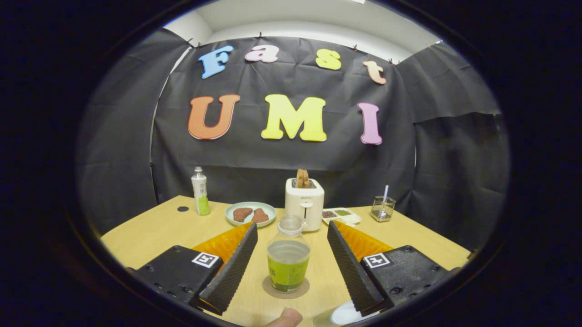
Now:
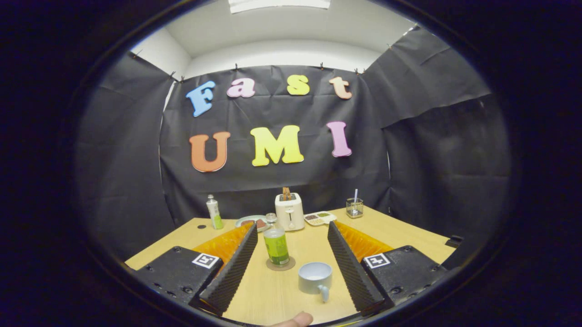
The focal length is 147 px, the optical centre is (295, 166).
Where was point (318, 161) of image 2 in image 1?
[343, 144]
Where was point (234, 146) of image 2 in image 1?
[242, 112]
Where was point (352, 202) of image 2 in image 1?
[380, 201]
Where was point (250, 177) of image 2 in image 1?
[256, 152]
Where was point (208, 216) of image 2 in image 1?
[192, 195]
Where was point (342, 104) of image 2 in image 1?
[375, 89]
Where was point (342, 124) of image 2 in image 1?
[374, 108]
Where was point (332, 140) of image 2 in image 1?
[362, 122]
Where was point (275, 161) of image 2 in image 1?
[291, 135]
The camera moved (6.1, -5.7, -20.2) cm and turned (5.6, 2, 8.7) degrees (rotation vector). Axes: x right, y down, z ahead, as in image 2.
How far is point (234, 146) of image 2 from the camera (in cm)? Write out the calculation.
Match in image 1: (242, 112)
Lens distortion: too large to triangulate
Depth by eye ~ 91.4 cm
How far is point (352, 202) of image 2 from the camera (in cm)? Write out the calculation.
Match in image 1: (380, 201)
Lens distortion: too large to triangulate
Depth by eye ~ 73.6 cm
